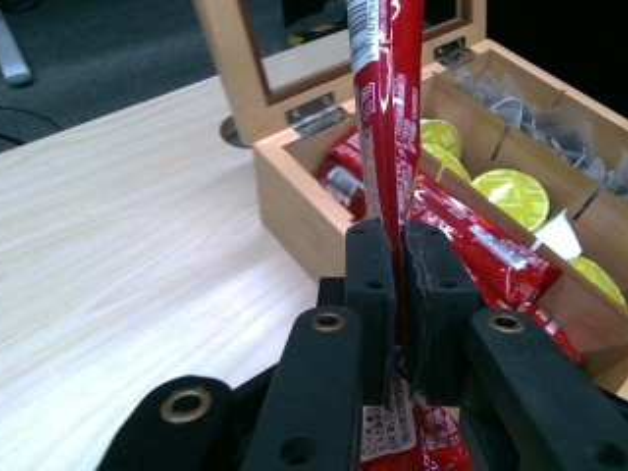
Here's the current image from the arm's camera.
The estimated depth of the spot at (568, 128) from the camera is 29.6 centimetres.
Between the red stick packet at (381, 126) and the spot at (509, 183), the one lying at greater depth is the spot at (509, 183).
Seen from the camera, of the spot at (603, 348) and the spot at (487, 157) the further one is the spot at (487, 157).
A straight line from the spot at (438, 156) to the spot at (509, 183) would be 5.2 centimetres long.
